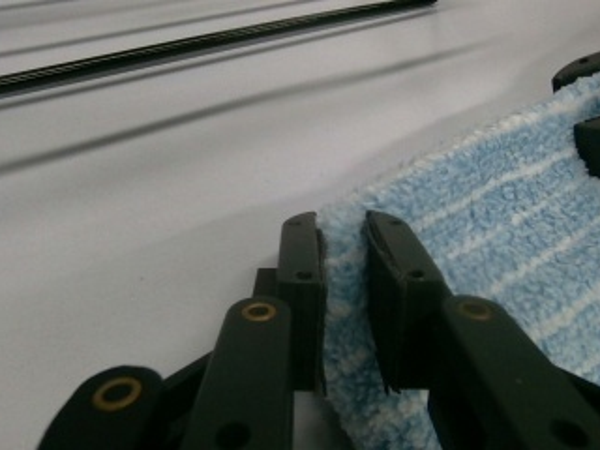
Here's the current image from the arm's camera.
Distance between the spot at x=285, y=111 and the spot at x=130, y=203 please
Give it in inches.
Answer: 2.2
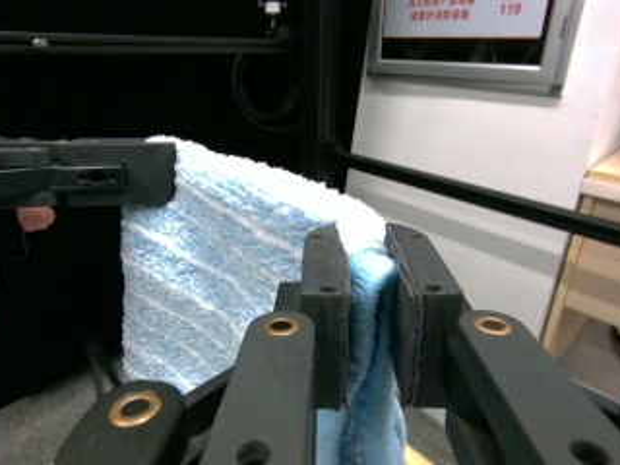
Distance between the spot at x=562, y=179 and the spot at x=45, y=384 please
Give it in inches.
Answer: 62.1
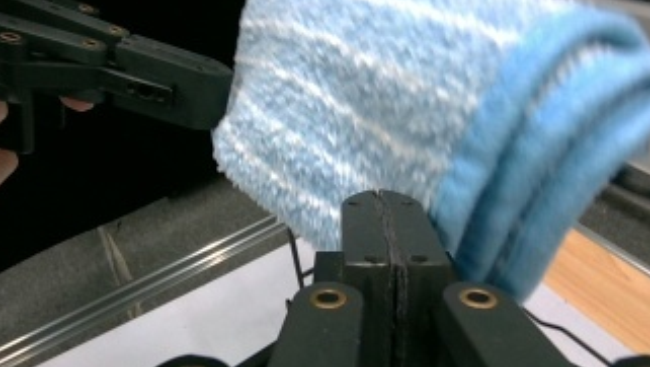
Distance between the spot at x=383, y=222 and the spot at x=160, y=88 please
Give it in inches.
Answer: 4.2
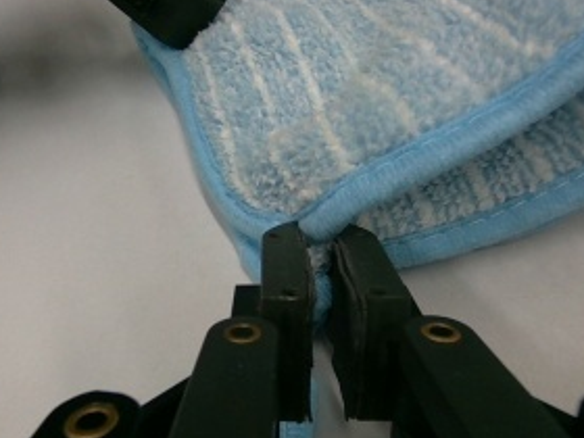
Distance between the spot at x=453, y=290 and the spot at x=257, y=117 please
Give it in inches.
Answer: 2.9
